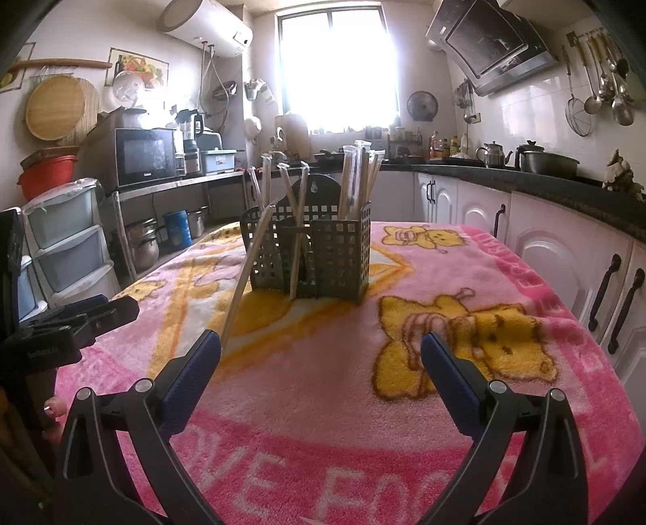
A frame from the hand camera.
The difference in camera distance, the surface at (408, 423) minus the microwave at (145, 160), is -69 cm.
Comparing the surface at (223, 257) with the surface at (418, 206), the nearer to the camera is the surface at (223, 257).
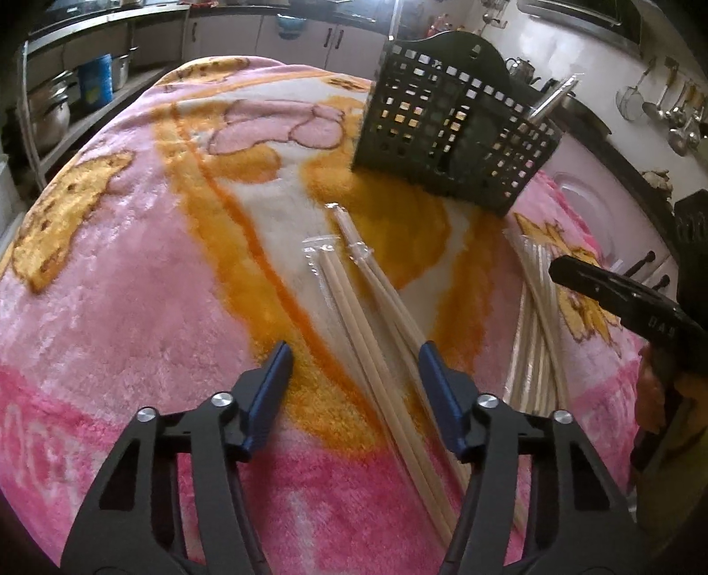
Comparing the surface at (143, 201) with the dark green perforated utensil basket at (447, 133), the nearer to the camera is the surface at (143, 201).
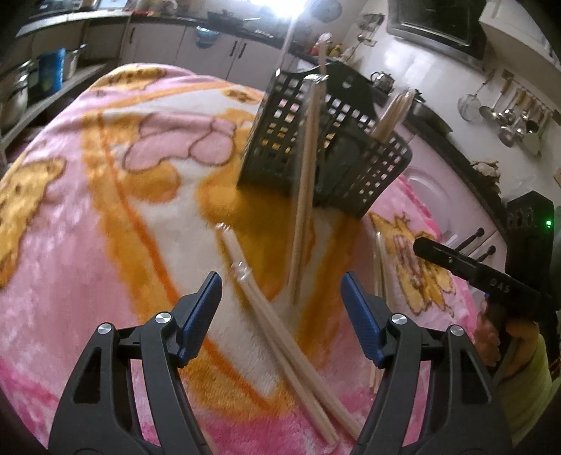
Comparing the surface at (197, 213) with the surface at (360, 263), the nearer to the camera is the surface at (197, 213).
